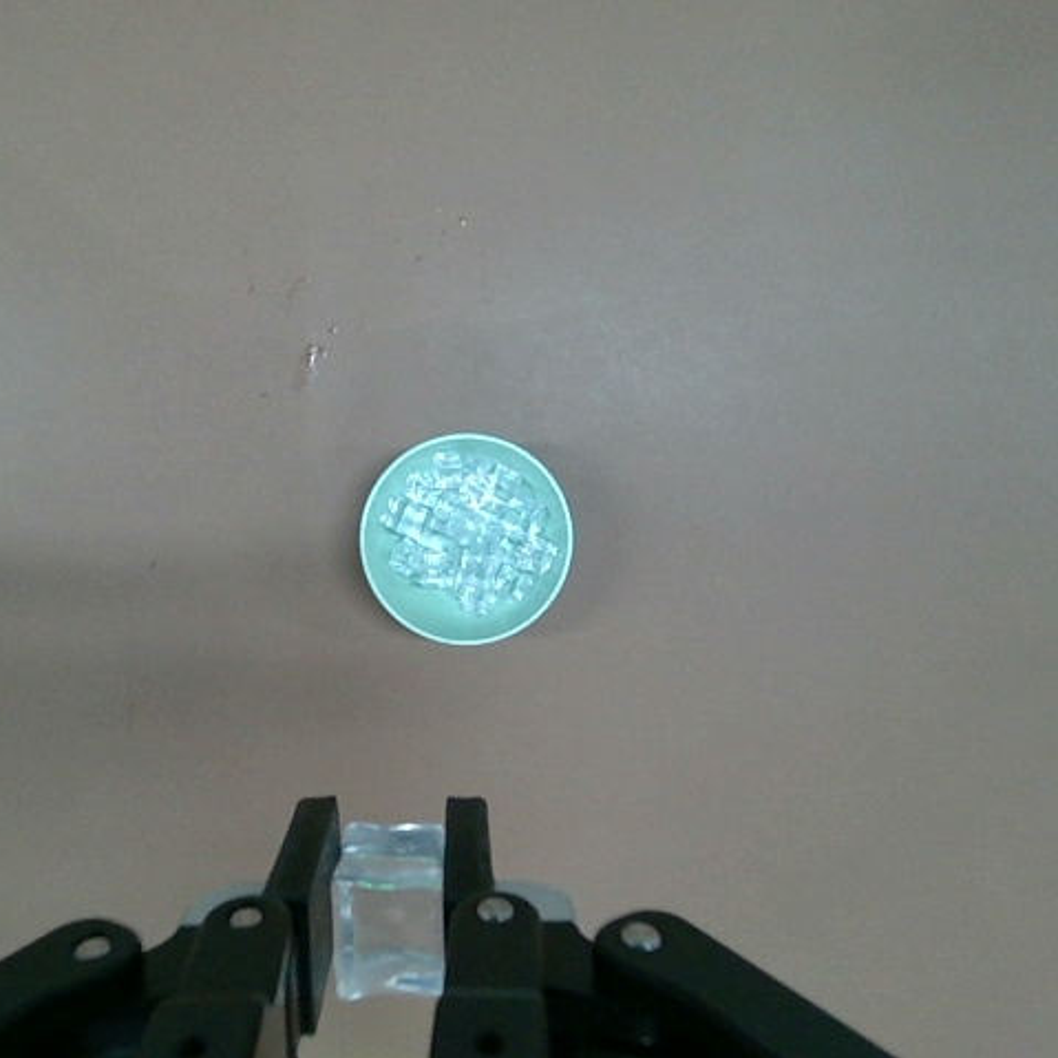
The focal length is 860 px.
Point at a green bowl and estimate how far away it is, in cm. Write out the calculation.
Position in the image: (429, 612)
Endpoints: (361, 538), (573, 538)
Size in the image = 573 - 361 = 212 px
Physical size ≈ 13.8 cm
Depth = focal length × physical size / size in the image = 860 × 13.8 / 212 = 56.0 cm
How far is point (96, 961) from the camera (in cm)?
10.5
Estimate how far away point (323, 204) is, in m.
0.57
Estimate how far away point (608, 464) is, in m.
0.59
